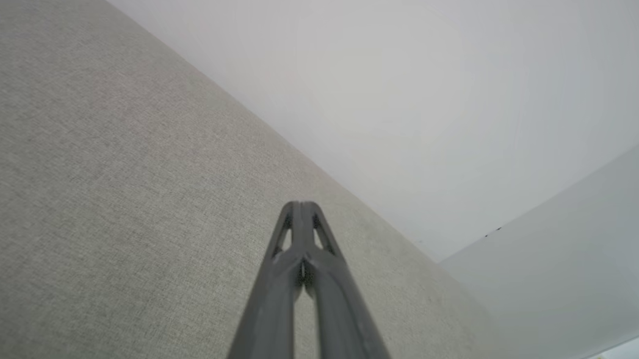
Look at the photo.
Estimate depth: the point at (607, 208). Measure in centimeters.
79.0 centimeters or so.
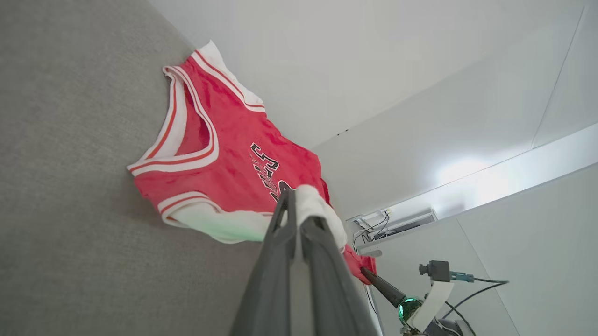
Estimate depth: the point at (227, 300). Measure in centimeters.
22.6 centimeters or so.
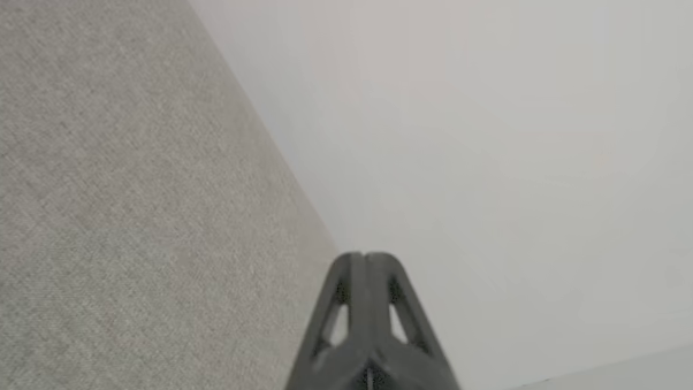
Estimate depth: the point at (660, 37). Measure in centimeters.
55.4 centimeters or so.
